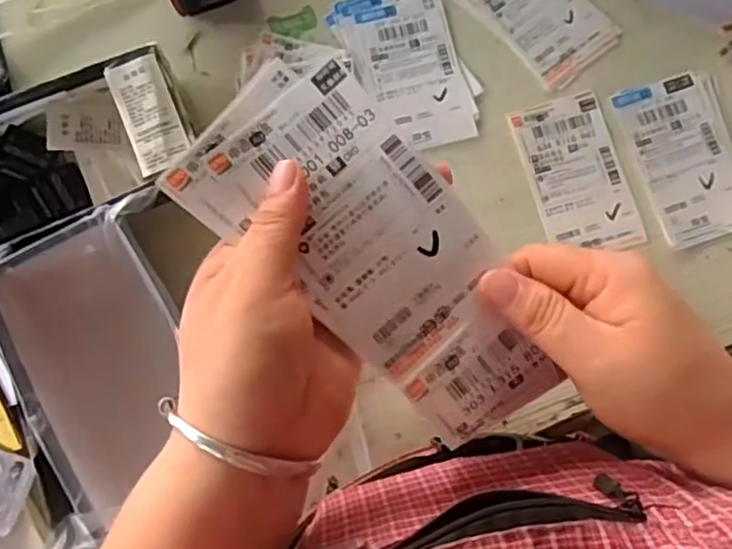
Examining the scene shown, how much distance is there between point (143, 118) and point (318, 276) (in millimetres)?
272

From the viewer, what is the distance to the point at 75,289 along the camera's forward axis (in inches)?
19.09

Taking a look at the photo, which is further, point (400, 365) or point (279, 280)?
point (400, 365)

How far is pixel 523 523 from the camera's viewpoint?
0.226m

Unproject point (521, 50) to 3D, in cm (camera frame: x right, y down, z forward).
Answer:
(13.2, -19.0, 55.2)

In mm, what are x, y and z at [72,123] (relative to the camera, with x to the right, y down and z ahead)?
(-226, -116, 500)

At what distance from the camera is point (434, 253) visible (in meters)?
0.285

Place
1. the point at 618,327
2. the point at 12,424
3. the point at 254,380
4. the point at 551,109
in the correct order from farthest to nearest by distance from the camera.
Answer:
the point at 551,109, the point at 12,424, the point at 618,327, the point at 254,380

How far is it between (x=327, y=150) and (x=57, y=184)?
0.314m

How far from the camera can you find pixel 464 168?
1.754 feet

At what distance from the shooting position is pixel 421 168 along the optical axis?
11.18 inches

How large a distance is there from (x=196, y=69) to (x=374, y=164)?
0.327m

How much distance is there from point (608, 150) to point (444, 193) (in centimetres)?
30.9

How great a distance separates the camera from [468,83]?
21.47 inches

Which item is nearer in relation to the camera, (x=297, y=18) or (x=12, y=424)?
(x=12, y=424)

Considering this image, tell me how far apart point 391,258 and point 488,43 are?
0.342m

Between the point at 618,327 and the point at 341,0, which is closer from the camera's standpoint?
the point at 618,327

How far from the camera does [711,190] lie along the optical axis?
531 mm

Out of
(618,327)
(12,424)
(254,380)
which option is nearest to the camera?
(254,380)

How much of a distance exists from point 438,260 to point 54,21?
0.451 m

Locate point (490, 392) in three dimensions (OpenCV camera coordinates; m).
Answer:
(0.057, 0.054, 0.299)

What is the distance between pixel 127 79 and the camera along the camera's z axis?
1.592 feet

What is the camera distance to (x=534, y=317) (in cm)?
27.9
